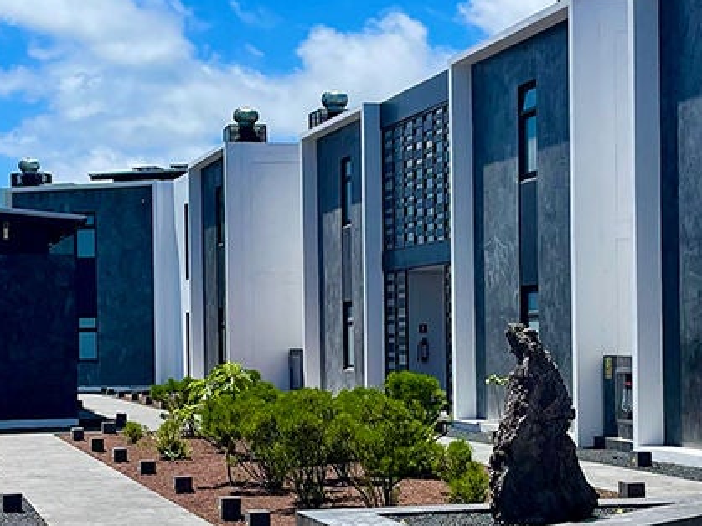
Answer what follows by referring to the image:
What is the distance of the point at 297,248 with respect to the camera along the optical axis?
35.5m

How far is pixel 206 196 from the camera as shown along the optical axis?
38.3 metres

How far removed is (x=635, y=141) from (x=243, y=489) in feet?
21.7

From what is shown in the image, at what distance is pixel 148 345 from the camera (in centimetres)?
4229

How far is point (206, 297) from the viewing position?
3836 centimetres

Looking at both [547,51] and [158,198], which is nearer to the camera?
[547,51]

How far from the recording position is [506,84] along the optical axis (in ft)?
74.7

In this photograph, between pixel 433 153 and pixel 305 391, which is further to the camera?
pixel 433 153

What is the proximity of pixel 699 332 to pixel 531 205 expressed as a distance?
188 inches

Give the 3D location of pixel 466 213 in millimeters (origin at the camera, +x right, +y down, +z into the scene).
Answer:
(1917, -827, 24191)

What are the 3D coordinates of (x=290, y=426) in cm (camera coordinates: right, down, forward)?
(-59, 159, 1434)

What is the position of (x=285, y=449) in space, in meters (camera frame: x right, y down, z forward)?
(-0.65, 1.85, 14.63)

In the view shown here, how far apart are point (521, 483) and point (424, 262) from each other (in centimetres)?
1621

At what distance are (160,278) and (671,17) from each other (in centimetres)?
2530

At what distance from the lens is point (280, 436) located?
48.8 feet

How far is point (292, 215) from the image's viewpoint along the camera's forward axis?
35.3m

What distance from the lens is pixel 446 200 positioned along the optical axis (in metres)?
25.3

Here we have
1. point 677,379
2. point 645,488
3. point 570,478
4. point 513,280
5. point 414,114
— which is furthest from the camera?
point 414,114

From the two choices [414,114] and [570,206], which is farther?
[414,114]

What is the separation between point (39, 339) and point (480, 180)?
964cm

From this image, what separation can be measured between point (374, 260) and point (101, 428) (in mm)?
6156

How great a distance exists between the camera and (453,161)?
79.2ft

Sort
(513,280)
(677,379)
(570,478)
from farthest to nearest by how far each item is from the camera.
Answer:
(513,280)
(677,379)
(570,478)
